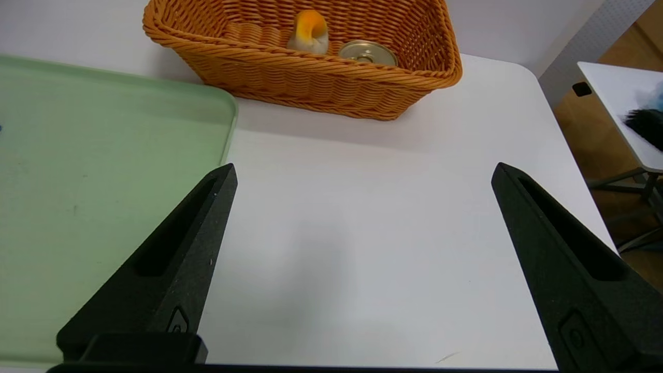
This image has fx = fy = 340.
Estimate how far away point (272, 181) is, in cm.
32.0
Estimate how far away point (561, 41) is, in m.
0.492
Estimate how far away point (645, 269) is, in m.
1.272
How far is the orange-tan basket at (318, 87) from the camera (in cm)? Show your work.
Physical size ≈ 26.5 cm
Edges: (184, 60), (460, 60)
Size in the image = 460 - 184 = 276 px
Depth = focal length * physical size / size in the image = 340 * 26.5 / 276 = 32.6 cm
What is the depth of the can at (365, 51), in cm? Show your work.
Physical size ≈ 6.2 cm
Edges: (341, 48), (395, 55)
Size in the image = sqrt((395 - 341)^2 + (55 - 48)^2) = 54 px
Depth = focal length * physical size / size in the image = 340 * 6.2 / 54 = 39.0 cm
